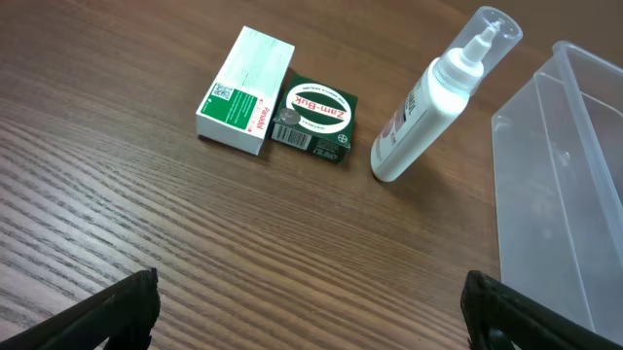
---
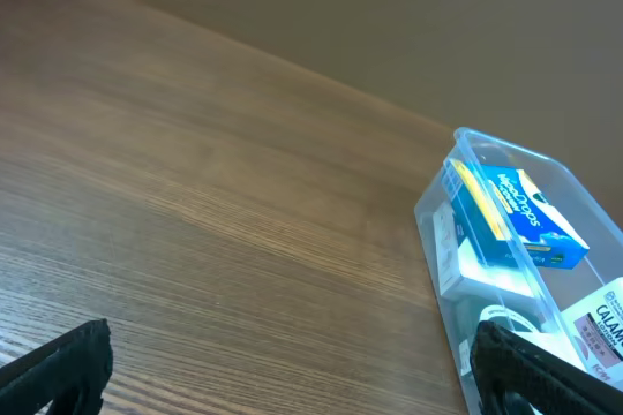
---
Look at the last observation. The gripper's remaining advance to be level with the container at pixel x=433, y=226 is 9.8 in.
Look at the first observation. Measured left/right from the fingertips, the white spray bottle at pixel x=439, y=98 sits 3.2 in right.
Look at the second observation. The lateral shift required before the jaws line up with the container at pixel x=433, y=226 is 5.4 in right.
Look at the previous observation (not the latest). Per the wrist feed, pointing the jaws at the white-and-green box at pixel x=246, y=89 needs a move up.
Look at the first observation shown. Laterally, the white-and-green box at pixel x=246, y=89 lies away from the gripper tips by 2.0 in left.
